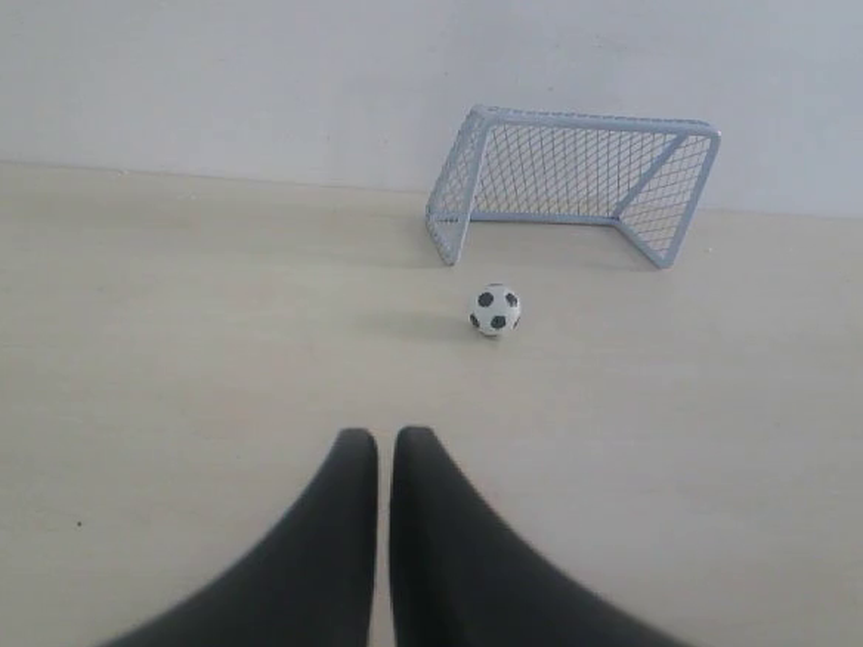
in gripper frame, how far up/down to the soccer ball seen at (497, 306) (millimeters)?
92 mm down
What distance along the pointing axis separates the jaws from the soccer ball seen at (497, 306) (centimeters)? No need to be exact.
approx. 37 cm
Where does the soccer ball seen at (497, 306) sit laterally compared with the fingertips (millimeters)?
73 mm right
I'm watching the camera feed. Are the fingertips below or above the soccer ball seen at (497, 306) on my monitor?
below
